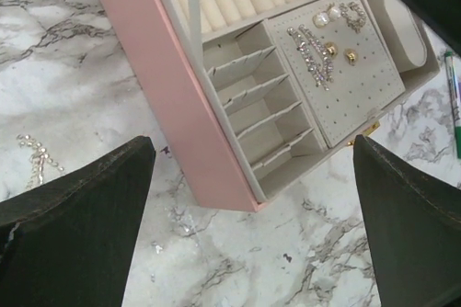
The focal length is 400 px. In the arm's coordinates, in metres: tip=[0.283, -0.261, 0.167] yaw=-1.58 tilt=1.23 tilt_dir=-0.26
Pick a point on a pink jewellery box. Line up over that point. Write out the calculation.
Pink jewellery box: pixel (277, 49)
Spot straight below the gripper: (129, 173)
Gap right in the image ≈ 0.065 m
Gap up in the image ≈ 0.078 m
Image right, in the arm's axes = (cos(yaw), sin(yaw)) = (cos(-1.58), sin(-1.58)) = (-0.009, -1.000)
Image up, in the arm's axes = (-sin(yaw), cos(yaw)) = (1.000, -0.009)
Move = gap right * image right + gap up * image up = 0.065 * (-0.009, -1.000) + 0.078 * (1.000, -0.009) = (0.077, -0.066) m
New position = tip + move = (0.283, -0.261) + (0.077, -0.066) = (0.360, -0.327) m
Distance to move = sqrt(0.077^2 + (-0.066)^2) = 0.101 m
Already lined up (within 0.02 m)? 0.101 >= 0.02, so no
